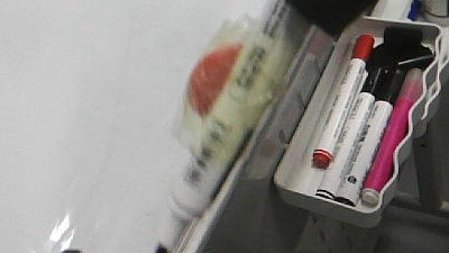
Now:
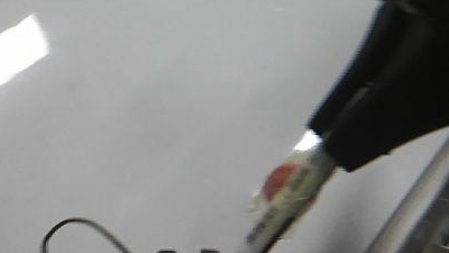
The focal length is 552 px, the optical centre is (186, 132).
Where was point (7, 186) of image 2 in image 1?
out of view
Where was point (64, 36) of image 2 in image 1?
out of view
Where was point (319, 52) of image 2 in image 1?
out of view
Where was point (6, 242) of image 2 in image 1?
out of view
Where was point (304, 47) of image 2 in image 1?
out of view
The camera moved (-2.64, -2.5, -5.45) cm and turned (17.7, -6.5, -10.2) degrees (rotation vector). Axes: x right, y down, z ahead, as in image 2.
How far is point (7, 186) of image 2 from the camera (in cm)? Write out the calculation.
In image 1: out of view, so can't triangulate
Estimated depth: about 31.5 cm
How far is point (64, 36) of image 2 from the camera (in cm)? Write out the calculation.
In image 1: out of view, so can't triangulate
Estimated depth: about 37.4 cm
